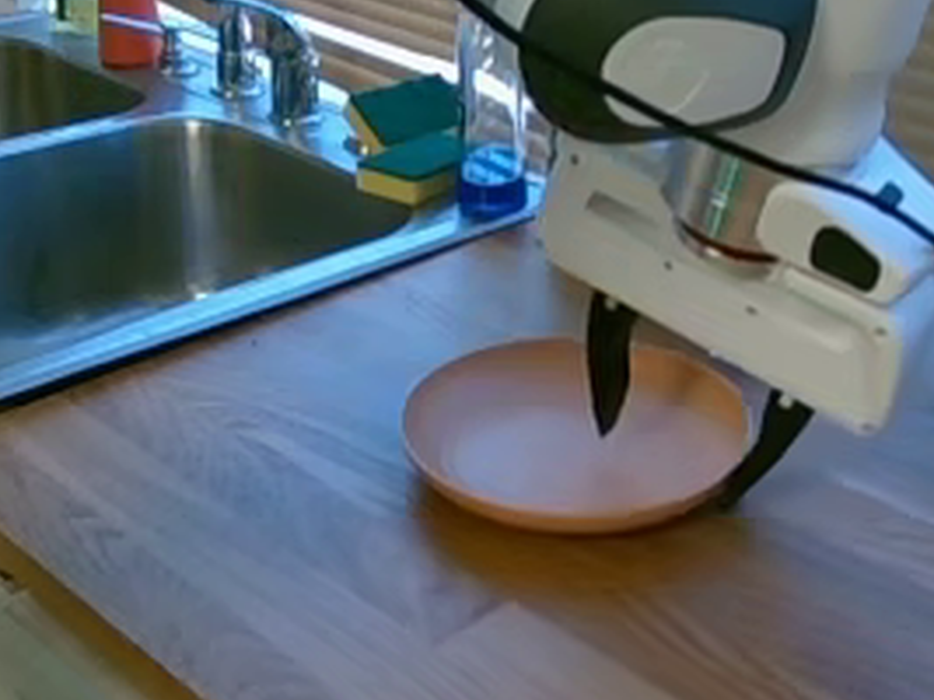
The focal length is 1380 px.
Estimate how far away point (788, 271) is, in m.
0.591
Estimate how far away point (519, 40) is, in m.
0.484
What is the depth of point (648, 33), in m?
0.469
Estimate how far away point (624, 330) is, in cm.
68.8
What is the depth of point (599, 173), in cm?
63.5
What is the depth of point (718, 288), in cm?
63.0
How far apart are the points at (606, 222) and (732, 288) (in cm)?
6.9
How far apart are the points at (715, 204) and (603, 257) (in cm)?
9.6
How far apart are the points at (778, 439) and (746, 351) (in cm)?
5.2
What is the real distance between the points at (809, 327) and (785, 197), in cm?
7.4
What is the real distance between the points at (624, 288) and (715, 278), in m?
0.052
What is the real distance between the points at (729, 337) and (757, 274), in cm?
3.7
